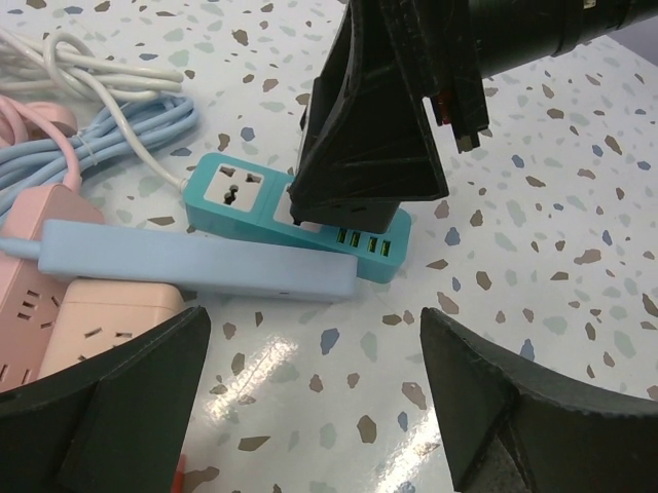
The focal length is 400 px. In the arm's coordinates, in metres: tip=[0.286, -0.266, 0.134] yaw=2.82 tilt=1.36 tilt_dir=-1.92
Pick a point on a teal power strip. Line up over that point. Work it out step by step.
Teal power strip: at (242, 194)
Spot straight below the gripper: (295, 382)
Error right in the image ~ -0.044 m
Error up in the image ~ 0.118 m
Image right, in the arm's axes = (cos(yaw), sin(yaw)) = (cos(2.82), sin(2.82)) = (-0.949, 0.316)
Image up, in the arm's axes = (-sin(yaw), cos(yaw)) = (-0.316, -0.949)
Move = error right * image right + error up * image up = -0.044 * (-0.949, 0.316) + 0.118 * (-0.316, -0.949) = (0.004, -0.126) m
New position = tip + move = (0.286, -0.266) + (0.004, -0.126) = (0.290, -0.392) m
Length of the move = sqrt(0.004**2 + (-0.126)**2) = 0.126 m
Lined up to begin with (within 0.02 m)? 0.126 >= 0.02, so no
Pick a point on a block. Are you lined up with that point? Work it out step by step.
Block: at (348, 211)
Spot straight below the gripper: (295, 382)
Error right in the image ~ 0.022 m
Error up in the image ~ 0.075 m
Image right, in the arm's axes = (cos(yaw), sin(yaw)) = (cos(2.82), sin(2.82)) = (-0.949, 0.316)
Image up, in the arm's axes = (-sin(yaw), cos(yaw)) = (-0.316, -0.949)
Move = error right * image right + error up * image up = 0.022 * (-0.949, 0.316) + 0.075 * (-0.316, -0.949) = (-0.045, -0.064) m
New position = tip + move = (0.286, -0.266) + (-0.045, -0.064) = (0.241, -0.330) m
Length of the move = sqrt((-0.045)**2 + (-0.064)**2) = 0.078 m
Lined up (within 0.02 m)? 0.078 >= 0.02, so no
